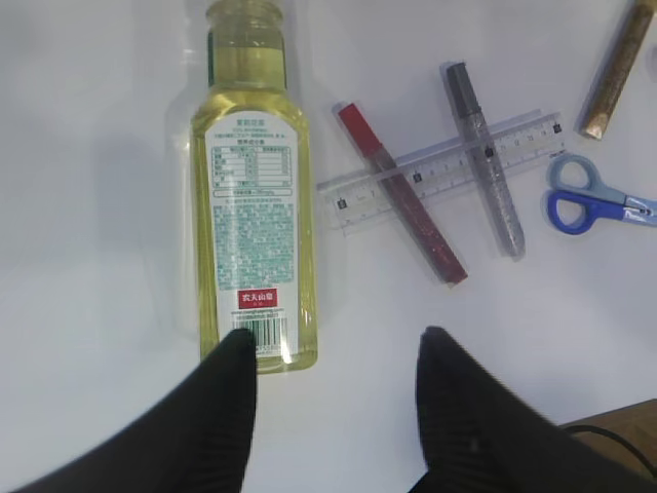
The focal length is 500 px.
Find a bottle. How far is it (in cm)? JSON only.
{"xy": [249, 133], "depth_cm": 24.2}
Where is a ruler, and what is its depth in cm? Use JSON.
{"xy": [436, 169], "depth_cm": 31.4}
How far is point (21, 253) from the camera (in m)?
0.280
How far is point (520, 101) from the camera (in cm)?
33.8
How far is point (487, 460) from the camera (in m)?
0.075
